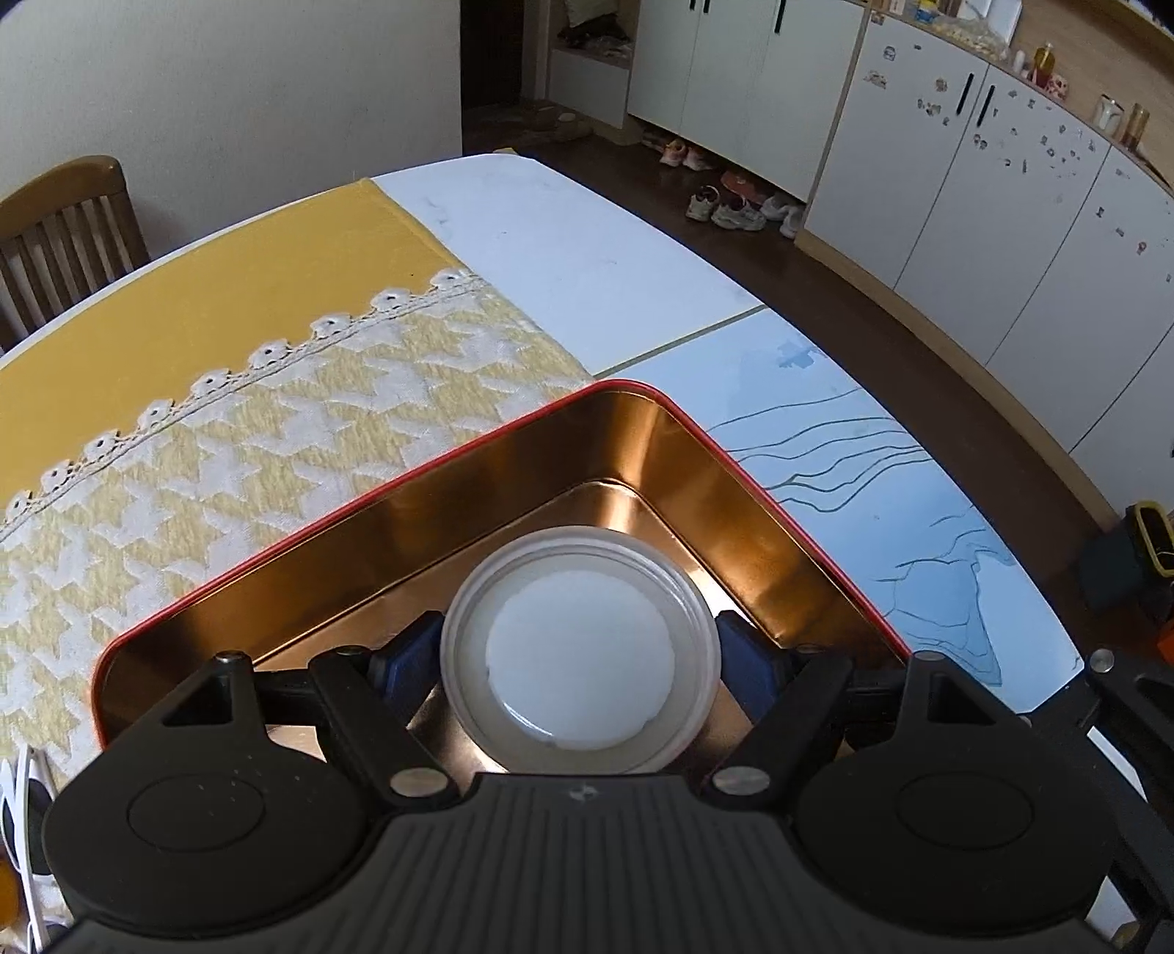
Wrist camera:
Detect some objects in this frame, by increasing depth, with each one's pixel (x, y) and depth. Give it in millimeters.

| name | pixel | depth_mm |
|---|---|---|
| copper baking tray | [618, 455] | 176 |
| yellow tablecloth | [293, 362] | 236 |
| white cabinet | [913, 94] | 1065 |
| white cabinet | [795, 94] | 1382 |
| white cabinet | [728, 51] | 1460 |
| white cabinet | [667, 32] | 1584 |
| shoe | [792, 221] | 1733 |
| shoe | [735, 213] | 1734 |
| shoe | [702, 205] | 1750 |
| shoe | [775, 208] | 1774 |
| shoe | [739, 183] | 1870 |
| shoe | [674, 153] | 2013 |

